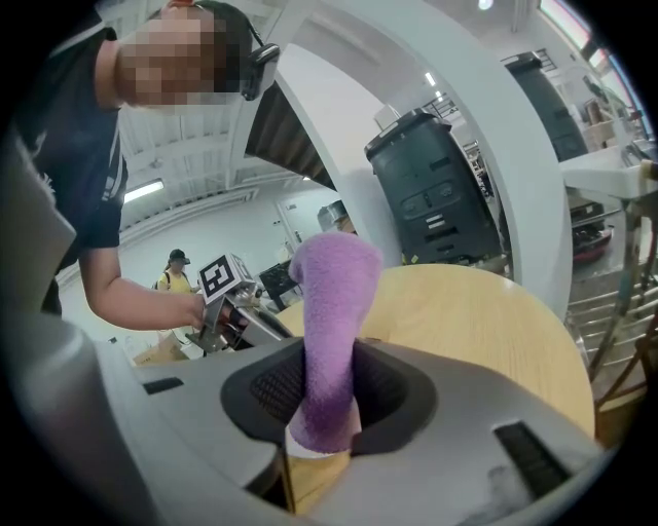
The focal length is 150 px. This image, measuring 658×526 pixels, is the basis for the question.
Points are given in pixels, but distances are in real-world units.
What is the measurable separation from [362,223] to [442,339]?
927 millimetres

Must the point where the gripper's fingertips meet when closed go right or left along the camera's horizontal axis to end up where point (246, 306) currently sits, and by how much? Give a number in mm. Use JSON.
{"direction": "left", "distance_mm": 121}

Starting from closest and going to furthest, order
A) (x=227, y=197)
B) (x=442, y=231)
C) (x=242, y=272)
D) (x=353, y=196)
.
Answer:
(x=242, y=272), (x=442, y=231), (x=353, y=196), (x=227, y=197)

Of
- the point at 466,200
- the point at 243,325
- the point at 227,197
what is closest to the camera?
the point at 243,325

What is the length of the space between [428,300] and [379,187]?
47.71 inches

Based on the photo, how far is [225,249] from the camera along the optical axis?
105.56 inches

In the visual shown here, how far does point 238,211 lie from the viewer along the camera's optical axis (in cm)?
292.7

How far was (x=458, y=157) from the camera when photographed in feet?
1.852

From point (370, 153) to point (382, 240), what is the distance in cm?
59.6

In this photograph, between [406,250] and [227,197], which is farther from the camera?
[227,197]

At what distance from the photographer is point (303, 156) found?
7.102 ft

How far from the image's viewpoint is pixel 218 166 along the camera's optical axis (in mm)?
1977

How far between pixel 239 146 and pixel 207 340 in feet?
7.920

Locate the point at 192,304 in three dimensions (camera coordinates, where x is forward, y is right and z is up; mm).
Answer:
(185, -206, -68)

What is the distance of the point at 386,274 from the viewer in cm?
39.1

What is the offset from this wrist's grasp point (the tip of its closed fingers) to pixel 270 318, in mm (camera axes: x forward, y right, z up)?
(148, -96, -51)

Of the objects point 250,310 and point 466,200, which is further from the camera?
point 466,200

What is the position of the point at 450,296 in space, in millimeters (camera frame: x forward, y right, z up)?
(194, 180, -54)

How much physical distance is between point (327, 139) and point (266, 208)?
9.061 ft

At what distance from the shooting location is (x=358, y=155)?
1.109 m

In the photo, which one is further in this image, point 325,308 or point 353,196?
point 353,196

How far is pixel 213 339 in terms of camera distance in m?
0.186

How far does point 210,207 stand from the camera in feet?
8.183

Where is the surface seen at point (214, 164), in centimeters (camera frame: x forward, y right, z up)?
(188.3, -180.7, 149.3)

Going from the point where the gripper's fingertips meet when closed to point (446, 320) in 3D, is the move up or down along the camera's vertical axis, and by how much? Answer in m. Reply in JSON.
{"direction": "down", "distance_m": 0.022}

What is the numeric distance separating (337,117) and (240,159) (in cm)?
164.0

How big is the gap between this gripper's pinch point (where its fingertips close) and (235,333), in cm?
16.8
